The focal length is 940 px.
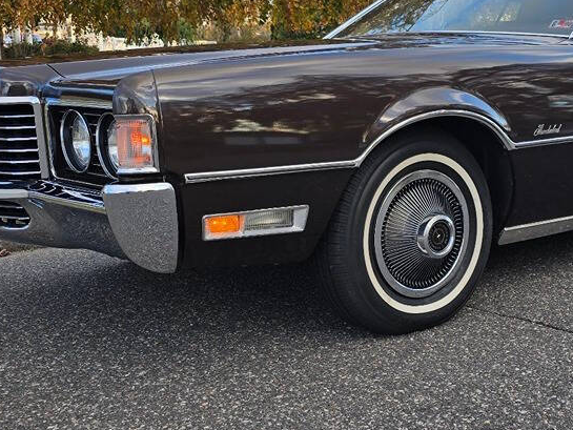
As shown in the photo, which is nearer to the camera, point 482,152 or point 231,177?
point 231,177

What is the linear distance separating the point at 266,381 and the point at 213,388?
0.16m

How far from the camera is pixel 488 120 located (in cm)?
338

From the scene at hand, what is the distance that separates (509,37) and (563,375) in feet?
5.17

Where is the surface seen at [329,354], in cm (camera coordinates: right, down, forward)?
(15, 47, 318)

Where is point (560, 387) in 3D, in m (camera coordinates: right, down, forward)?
(0.83, 0.52, 2.74)

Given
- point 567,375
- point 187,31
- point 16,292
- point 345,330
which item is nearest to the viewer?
point 567,375

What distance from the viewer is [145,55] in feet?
11.6

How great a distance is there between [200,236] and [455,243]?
101 cm

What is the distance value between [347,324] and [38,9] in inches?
481

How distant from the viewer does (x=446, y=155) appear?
3.35 meters

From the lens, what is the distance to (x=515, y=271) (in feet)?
13.6

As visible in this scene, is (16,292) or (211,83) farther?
(16,292)

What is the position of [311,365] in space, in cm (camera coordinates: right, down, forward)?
(9, 49, 310)

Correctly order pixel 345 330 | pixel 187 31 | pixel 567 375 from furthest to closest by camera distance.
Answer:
pixel 187 31 > pixel 345 330 > pixel 567 375

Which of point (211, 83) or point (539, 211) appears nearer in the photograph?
point (211, 83)

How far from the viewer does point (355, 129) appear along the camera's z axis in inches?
122

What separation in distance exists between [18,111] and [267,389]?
4.15 ft

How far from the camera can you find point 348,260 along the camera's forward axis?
3167 mm

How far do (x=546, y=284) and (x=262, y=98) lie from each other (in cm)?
164

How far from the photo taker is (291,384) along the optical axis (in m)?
2.94

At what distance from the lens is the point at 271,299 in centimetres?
387

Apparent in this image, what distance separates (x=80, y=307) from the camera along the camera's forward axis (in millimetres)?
3951
